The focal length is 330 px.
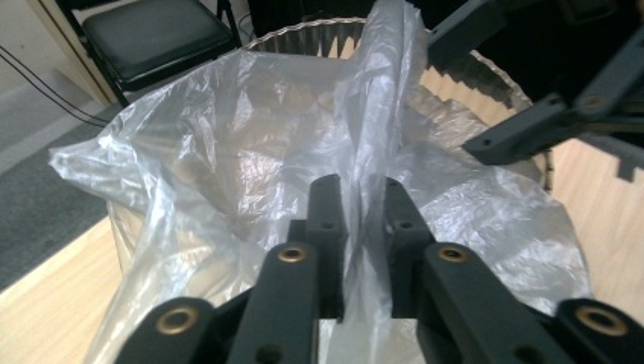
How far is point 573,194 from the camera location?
0.467m

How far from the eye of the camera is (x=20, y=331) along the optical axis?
35.5 cm

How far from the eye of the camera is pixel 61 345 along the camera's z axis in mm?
348

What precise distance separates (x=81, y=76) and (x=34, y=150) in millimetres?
361

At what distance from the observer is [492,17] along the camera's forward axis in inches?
6.70

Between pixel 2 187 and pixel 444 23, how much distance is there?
5.475ft

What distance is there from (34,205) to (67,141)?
30.5 centimetres

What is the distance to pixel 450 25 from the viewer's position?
0.581 feet

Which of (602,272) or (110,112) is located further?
(110,112)

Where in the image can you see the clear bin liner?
(251, 152)

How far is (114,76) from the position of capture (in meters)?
0.983

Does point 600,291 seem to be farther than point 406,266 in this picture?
Yes

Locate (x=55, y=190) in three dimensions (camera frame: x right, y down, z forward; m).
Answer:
(-1.011, 0.032, 1.238)

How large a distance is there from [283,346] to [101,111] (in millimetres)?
1735

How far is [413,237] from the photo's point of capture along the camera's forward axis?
7.5cm

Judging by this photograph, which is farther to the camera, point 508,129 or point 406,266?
point 508,129

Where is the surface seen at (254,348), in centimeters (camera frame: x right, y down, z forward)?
(-1.0, 2.4, 4.8)

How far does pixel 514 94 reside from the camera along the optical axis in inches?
8.15
